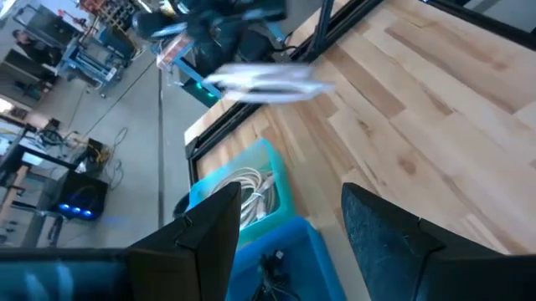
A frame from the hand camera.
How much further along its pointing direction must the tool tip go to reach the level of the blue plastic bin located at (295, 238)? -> 0.338m
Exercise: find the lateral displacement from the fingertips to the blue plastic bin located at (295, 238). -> right 0.037m
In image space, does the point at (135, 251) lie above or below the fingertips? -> below
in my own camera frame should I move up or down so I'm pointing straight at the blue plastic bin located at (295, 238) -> down
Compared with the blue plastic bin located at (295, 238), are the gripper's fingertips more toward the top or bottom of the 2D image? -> top
